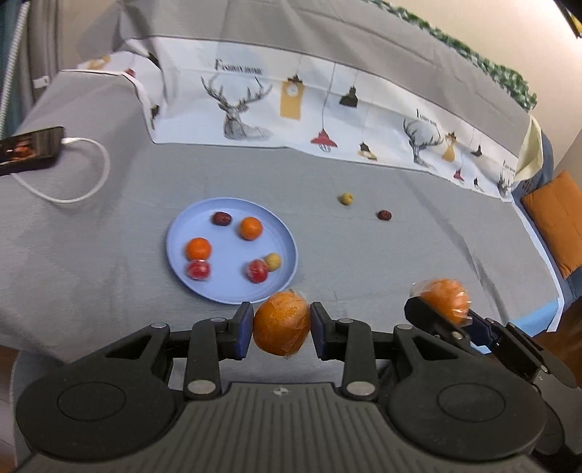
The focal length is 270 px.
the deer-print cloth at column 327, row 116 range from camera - 71.6 cm
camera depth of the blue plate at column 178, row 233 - 39.9 cm
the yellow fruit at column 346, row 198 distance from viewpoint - 57.6 cm
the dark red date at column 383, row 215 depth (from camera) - 58.6 cm
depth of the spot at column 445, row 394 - 5.1 cm
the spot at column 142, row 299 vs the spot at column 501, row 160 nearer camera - the spot at column 142, row 299
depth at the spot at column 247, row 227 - 42.8 cm
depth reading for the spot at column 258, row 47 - 56.6 cm
